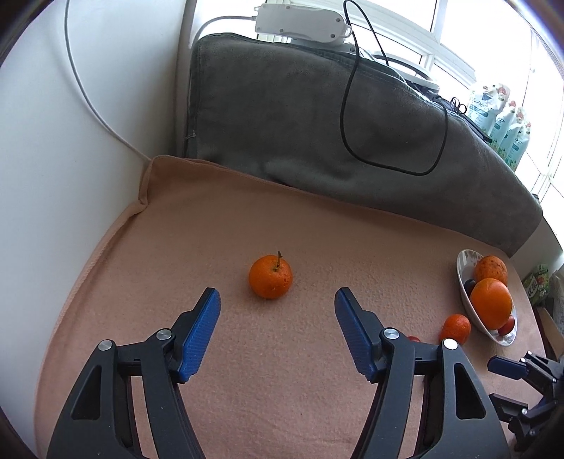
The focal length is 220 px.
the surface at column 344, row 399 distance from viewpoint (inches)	5
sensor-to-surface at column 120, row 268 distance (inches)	6
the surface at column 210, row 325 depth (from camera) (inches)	4
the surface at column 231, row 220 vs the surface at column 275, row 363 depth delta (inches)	4
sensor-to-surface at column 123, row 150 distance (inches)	7
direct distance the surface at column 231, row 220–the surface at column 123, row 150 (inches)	6
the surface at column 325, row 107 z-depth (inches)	8
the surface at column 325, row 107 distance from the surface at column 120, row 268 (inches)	11
